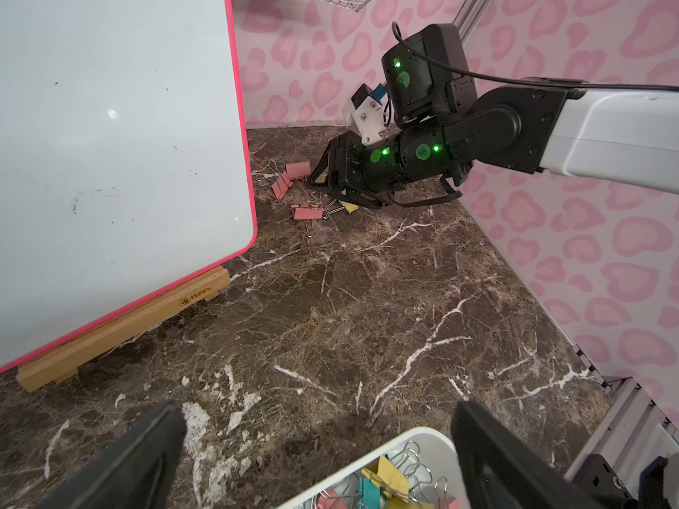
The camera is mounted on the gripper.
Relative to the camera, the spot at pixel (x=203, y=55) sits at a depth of 23.1 cm.
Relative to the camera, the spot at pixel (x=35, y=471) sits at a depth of 22.8 cm.
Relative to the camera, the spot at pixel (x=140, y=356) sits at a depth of 29.9 cm.
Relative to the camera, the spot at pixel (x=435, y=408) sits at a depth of 40.0 cm.
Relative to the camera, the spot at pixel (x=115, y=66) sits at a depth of 19.3 cm.
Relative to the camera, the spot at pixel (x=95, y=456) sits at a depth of 24.8 cm.
